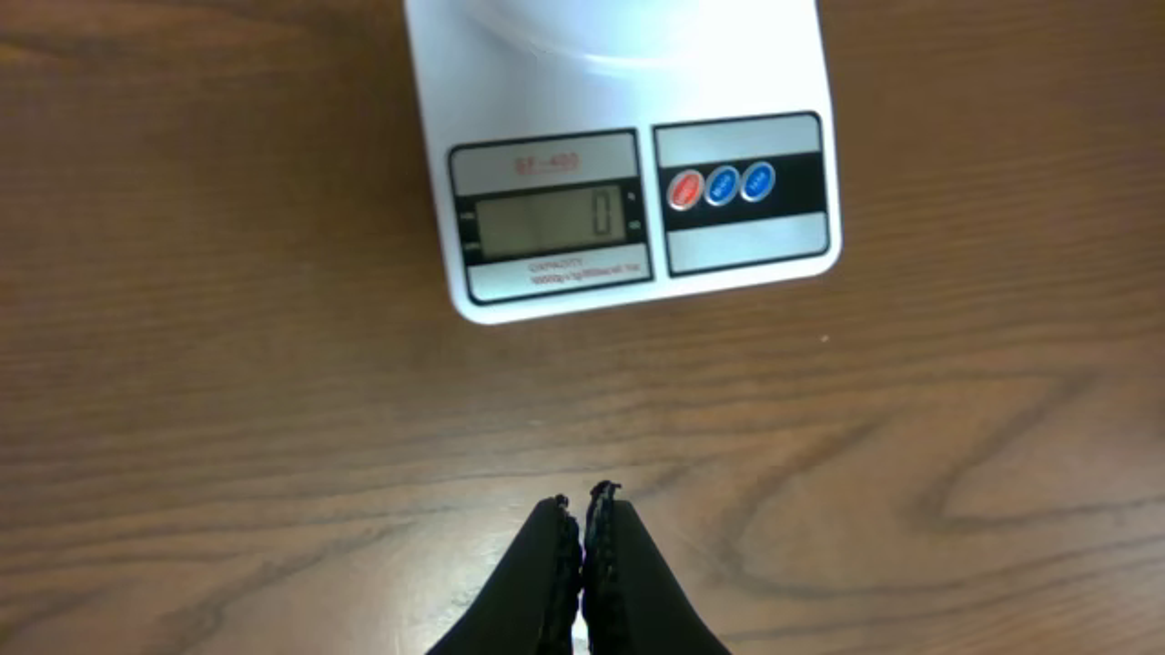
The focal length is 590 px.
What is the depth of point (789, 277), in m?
0.231
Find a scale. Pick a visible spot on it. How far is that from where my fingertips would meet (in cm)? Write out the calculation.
Where the fingertips would meet: at (581, 537), depth ≈ 9.5 cm
Scale: at (628, 115), depth ≈ 21.1 cm
Forward = object depth − fingertip depth = 21.1 − 9.5 = 11.6 cm
Right of the fingertips ≈ 1.6 cm
Down from the fingertips ≈ -11.0 cm
Straight-line distance = √(forward² + right² + down²) = √(11.6² + 1.6² + (-11.0)²) = 16.1 cm
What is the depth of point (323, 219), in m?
0.212
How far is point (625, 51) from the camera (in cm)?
20.5
